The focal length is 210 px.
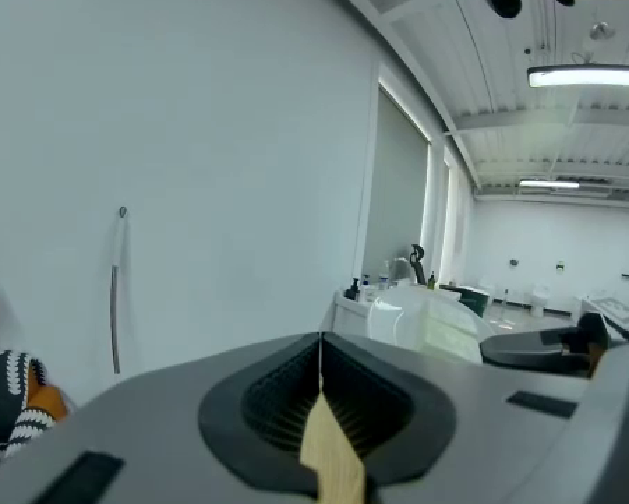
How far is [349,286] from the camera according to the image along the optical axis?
4.337 ft

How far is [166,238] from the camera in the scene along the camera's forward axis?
631mm

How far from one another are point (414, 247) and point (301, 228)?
5.047 feet

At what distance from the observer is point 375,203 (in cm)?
161.4

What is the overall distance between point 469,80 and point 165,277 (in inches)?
116.99

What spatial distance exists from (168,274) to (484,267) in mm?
5795

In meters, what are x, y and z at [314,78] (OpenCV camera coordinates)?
(-0.008, -0.902, 0.896)

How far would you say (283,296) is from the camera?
0.993m

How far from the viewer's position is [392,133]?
5.605ft

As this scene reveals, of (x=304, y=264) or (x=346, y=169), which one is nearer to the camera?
(x=304, y=264)

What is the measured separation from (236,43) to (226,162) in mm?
534

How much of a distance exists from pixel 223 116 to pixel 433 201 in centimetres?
262.3

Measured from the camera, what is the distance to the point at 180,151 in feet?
1.985

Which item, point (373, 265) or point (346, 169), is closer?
point (346, 169)

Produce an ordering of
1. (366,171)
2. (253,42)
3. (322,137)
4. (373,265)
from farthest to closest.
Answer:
1. (373,265)
2. (366,171)
3. (322,137)
4. (253,42)

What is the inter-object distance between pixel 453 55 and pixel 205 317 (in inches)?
106.66

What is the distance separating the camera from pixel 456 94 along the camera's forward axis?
1.762 metres

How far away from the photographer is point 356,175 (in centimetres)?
121.9

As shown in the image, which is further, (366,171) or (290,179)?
(366,171)

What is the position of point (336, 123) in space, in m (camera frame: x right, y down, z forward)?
(0.122, -0.719, 1.052)

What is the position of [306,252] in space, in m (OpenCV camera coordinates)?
(-0.042, 0.000, 1.044)

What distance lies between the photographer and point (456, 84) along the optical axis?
1606 millimetres

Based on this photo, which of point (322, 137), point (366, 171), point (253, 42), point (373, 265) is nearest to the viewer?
point (253, 42)
